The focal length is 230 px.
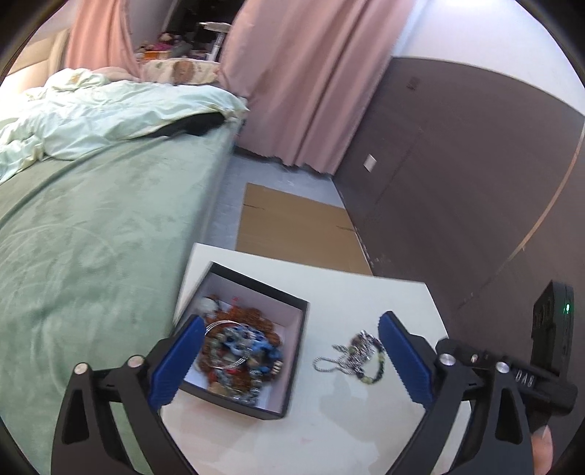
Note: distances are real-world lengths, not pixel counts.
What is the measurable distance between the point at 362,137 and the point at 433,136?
700 mm

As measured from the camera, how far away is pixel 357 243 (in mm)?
1292

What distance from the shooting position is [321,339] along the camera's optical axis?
265mm

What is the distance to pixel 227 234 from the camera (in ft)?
3.233

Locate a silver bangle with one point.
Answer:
(229, 342)

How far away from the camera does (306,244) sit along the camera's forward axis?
1.121m

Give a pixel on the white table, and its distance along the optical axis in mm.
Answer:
[366,420], 198 mm

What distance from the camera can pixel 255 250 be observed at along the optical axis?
3.205 ft

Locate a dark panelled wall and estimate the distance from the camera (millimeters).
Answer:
(457,183), 690 millimeters

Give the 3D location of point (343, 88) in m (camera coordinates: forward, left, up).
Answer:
(1.224, -0.351, 1.114)

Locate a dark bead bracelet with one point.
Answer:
(353,356)

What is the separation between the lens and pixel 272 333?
0.756 ft

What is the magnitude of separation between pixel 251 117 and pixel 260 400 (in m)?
1.614

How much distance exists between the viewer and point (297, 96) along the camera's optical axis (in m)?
1.269

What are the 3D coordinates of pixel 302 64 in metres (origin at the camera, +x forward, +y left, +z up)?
(1.076, -0.065, 1.191)

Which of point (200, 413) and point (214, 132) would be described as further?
point (214, 132)

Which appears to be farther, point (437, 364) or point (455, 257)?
point (455, 257)

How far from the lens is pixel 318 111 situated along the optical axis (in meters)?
1.341

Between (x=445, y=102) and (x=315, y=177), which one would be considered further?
(x=315, y=177)

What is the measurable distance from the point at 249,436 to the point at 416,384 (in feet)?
0.580

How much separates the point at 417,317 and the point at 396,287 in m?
0.072

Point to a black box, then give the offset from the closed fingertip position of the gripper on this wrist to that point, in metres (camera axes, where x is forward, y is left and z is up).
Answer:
[293, 369], offset (0.039, -0.001, -0.065)

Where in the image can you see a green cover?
(91, 238)
